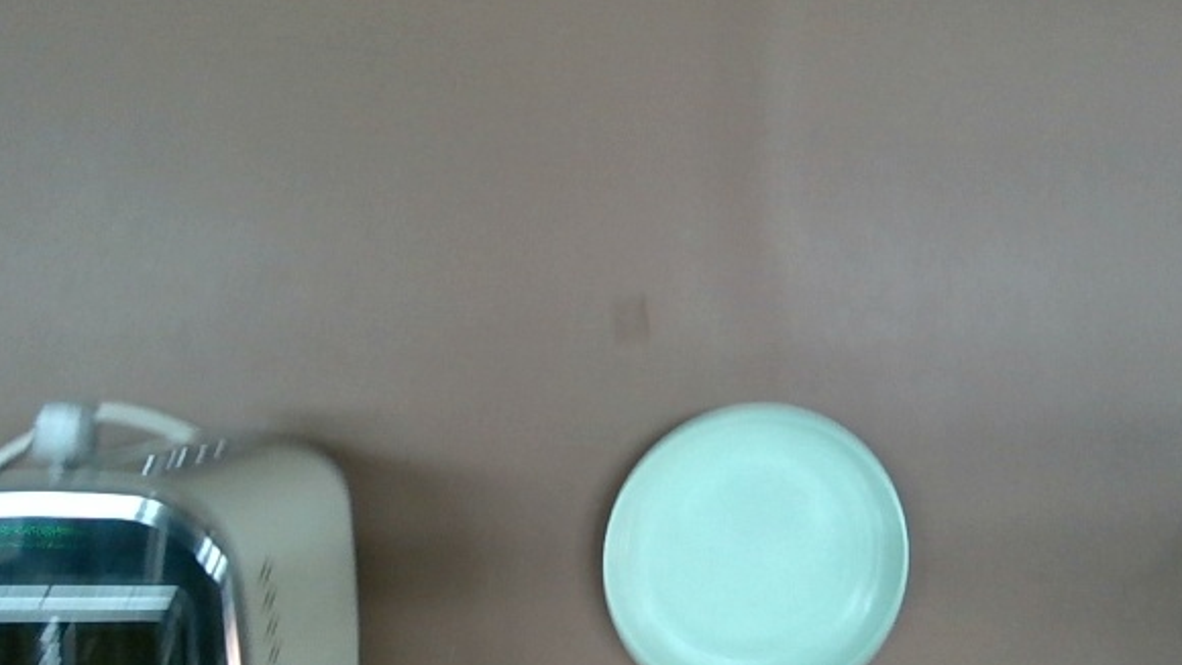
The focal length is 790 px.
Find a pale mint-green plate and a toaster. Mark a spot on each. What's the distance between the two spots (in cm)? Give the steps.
Pale mint-green plate: at (755, 543), depth ≈ 52.5 cm
Toaster: at (172, 570), depth ≈ 32.7 cm
Offset across the image ≈ 27.2 cm
Depth offset = 52.5 - 32.7 = 19.8 cm
Total distance = √(offset across the image² + depth offset²) = √(27.2² + 19.8²) = 33.6 cm
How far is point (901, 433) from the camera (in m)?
0.533
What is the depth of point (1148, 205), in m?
0.533
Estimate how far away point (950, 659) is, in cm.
54.8
